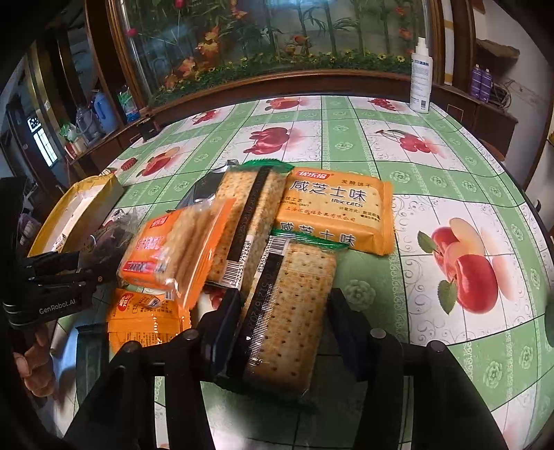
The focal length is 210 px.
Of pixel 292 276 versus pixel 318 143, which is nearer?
pixel 292 276

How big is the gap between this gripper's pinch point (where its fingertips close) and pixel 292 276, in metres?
0.017

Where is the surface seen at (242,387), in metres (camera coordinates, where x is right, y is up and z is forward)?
(-0.023, -0.087, 0.100)

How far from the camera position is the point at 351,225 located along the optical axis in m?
0.140

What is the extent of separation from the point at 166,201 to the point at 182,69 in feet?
3.950

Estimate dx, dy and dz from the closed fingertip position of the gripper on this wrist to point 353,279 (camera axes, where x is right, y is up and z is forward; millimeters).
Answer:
(46, 9, 6)

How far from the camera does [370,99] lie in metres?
0.374

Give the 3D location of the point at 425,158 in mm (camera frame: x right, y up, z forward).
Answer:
(180, 101, 212)

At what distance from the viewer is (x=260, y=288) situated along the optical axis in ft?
0.390

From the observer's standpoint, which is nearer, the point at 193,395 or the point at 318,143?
the point at 193,395

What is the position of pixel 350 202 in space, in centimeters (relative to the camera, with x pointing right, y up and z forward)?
(5.1, 2.7, 15.3)

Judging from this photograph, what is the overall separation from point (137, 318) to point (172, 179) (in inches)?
8.27

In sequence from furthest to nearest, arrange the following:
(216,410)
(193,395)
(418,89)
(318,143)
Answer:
(418,89), (318,143), (216,410), (193,395)

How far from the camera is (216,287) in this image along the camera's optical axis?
126 millimetres

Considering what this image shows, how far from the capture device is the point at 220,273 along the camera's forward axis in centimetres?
12.3

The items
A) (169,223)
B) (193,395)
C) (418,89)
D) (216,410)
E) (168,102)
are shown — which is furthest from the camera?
(168,102)

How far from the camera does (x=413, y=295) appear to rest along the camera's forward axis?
0.386 ft

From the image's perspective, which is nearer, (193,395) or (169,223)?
(193,395)

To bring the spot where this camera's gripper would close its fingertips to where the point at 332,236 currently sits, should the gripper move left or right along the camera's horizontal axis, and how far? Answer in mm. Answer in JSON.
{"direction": "right", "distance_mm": 34}

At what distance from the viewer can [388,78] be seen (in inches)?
30.06

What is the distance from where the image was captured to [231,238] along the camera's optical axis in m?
0.133

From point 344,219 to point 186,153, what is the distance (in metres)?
0.290

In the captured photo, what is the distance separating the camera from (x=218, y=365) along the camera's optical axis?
0.068 metres

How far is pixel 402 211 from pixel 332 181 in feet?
0.220

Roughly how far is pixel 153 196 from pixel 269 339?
0.805 ft

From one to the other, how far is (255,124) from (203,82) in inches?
39.26

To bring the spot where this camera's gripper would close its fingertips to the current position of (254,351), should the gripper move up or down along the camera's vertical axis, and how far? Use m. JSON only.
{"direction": "down", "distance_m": 0.021}
